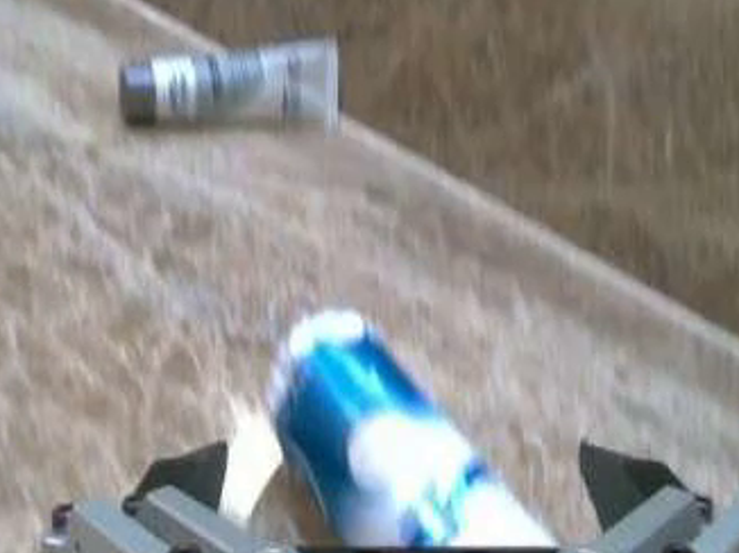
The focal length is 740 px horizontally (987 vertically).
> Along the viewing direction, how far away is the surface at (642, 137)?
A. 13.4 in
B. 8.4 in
A
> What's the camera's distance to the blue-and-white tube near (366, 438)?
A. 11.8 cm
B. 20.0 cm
B
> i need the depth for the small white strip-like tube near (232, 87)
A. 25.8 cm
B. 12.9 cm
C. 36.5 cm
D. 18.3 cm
C
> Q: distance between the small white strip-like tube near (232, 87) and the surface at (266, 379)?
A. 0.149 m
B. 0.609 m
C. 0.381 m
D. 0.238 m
A
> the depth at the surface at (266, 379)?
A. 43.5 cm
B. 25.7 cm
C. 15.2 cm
B
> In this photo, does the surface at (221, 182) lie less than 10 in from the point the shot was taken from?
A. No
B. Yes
A
